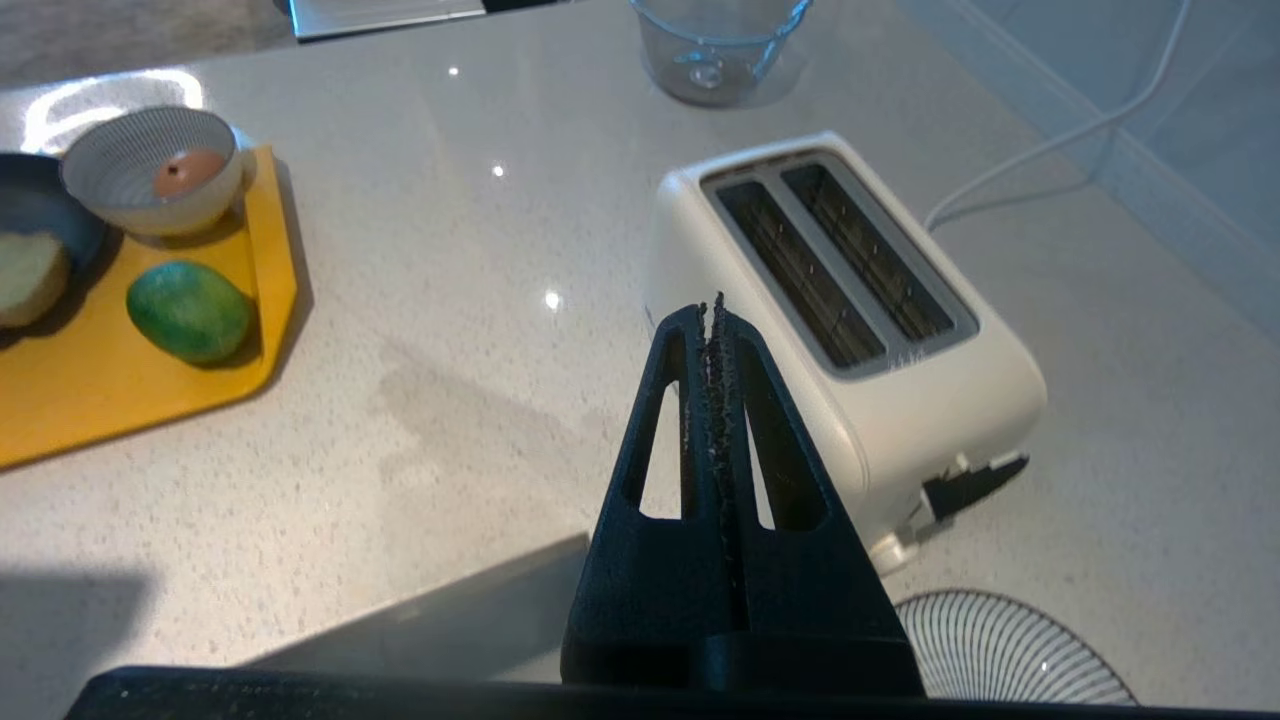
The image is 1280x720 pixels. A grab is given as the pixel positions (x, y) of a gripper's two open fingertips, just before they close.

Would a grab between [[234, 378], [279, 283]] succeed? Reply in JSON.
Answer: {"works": false, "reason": "slips"}

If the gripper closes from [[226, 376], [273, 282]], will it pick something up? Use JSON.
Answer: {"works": false, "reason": "slips"}

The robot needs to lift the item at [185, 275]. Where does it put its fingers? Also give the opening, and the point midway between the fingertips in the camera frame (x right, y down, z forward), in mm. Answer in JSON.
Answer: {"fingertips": [[134, 354], [253, 284]], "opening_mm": 83, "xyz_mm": [-302, -31, 427]}

